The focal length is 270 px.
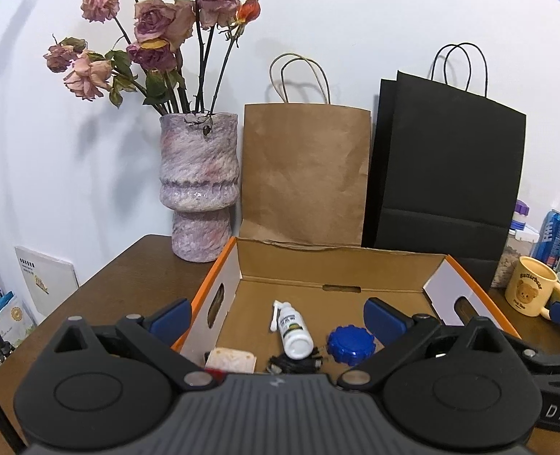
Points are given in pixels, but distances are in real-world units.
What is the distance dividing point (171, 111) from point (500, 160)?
0.522m

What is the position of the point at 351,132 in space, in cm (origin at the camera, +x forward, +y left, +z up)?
(38.9, -11.0, 14.7)

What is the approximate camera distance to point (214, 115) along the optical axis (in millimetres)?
354

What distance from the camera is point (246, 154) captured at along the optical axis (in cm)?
43.9

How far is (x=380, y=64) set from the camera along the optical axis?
1.282ft

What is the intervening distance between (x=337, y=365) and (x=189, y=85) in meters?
0.512

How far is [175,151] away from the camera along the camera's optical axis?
1.185 feet

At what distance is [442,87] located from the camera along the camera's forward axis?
0.302 m

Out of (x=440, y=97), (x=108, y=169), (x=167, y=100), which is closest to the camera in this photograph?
(x=440, y=97)

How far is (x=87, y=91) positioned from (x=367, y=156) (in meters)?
0.422

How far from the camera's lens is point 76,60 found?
23.3 centimetres

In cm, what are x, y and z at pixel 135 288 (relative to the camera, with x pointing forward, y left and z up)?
(35.2, 21.4, -8.9)

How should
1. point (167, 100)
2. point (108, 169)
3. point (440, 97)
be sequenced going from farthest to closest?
point (108, 169) → point (167, 100) → point (440, 97)

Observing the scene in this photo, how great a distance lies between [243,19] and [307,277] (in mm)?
343

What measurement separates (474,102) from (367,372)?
0.425m

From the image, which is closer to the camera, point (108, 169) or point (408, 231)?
point (408, 231)

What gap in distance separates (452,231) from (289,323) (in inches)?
11.63

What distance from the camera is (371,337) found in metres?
0.271

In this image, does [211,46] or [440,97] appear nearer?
[440,97]

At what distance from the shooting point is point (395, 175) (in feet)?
1.155

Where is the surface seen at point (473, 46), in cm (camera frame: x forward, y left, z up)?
(33.7, -38.2, 36.0)

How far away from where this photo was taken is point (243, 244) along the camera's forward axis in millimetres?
379

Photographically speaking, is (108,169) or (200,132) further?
(108,169)
